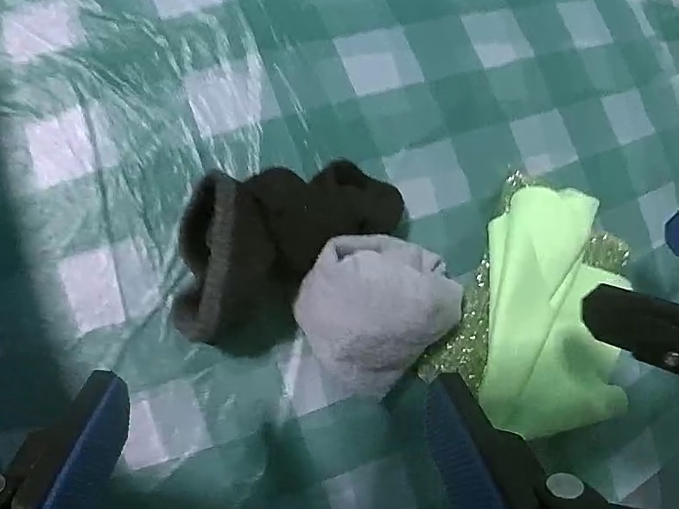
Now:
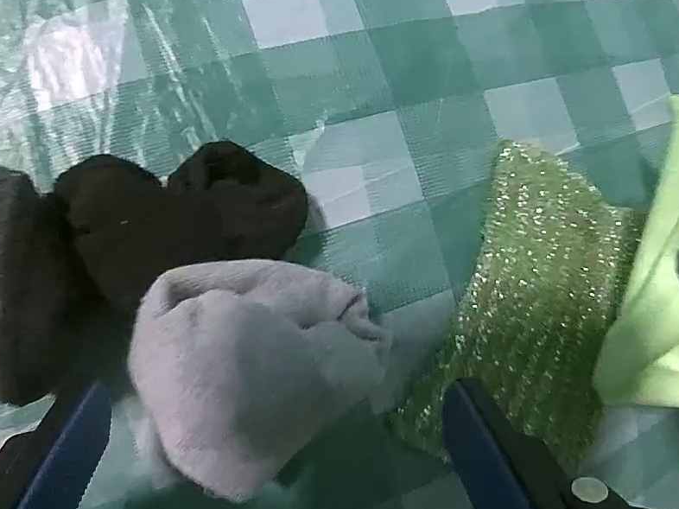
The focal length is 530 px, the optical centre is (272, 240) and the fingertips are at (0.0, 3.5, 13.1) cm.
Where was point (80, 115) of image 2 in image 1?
[235, 142]
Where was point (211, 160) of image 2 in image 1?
[337, 172]
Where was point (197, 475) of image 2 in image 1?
[349, 381]
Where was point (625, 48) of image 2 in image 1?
[610, 83]
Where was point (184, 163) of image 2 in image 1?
[318, 175]
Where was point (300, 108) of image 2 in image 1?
[387, 138]
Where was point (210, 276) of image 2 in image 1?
[355, 243]
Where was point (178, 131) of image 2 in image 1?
[307, 154]
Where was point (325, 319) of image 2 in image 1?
[425, 272]
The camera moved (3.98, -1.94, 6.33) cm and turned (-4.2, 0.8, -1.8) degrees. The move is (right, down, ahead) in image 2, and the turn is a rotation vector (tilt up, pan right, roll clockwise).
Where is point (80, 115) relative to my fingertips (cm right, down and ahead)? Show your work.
Same point in image 1: (235, 142)
Lens distortion: too large to triangulate
Depth by eye ≈ 14.7 cm
Right of the camera ≈ -5.7 cm
Down from the camera ≈ -3.7 cm
Offset = (right, down, depth) − fingertips = (-5.7, -3.7, 14.7) − (0.0, 3.5, 13.1) = (-5.7, -7.2, 1.6) cm
If I closed now, would that point be between the fingertips? no
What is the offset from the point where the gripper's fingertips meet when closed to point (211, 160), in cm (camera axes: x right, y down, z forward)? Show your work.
Same point in image 1: (337, 172)
Lens distortion: small
Corrected for the turn = (337, 172) rotated by (4.2, -0.8, 1.8) degrees = (333, 134)
Parallax in x = 333 − 211 = 122 px
Pixels from centre = 333 − 272 = 61 px
Depth = (focal length × move right − pixels from centre × move ahead) ÷ parallax = (530 × 3.98 − 61 × 6.33) ÷ 122 = (2109.4 − 386.13) ÷ 122 = 1723.27 ÷ 122 = 14.1 cm
Right of the camera = (x − centre x) × depth ÷ focal length = (211 − 272) × 14.1 ÷ 530 = -1.6 cm
Down from the camera = (y − centre y) × depth ÷ focal length = (160 − 240) × 14.1 ÷ 530 = -2.1 cm
Offset = (right, down, depth) − fingertips = (-1.6, -2.1, 14.1) − (0.0, 3.5, 13.1) = (-1.6, -5.6, 1.0) cm
If I closed now, would that point be between the fingertips? no
